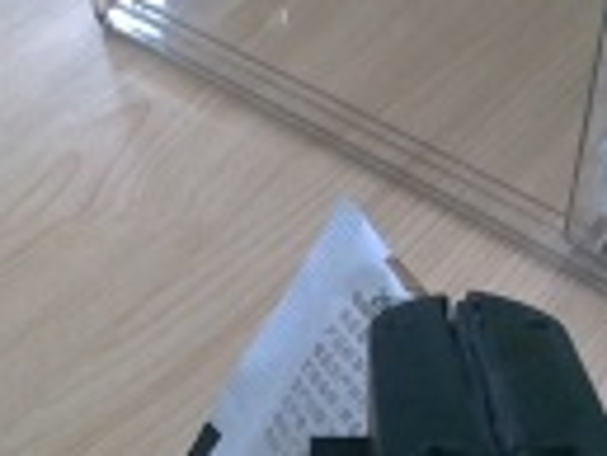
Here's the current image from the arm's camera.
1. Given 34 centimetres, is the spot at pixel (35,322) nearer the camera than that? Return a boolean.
True
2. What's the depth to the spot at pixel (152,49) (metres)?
0.303 metres from the camera.
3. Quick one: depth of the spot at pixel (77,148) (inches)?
Approximately 11.2 inches.
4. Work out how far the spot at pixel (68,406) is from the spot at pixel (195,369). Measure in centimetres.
About 2.9 centimetres apart.
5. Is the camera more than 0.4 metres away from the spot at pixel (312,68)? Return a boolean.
False
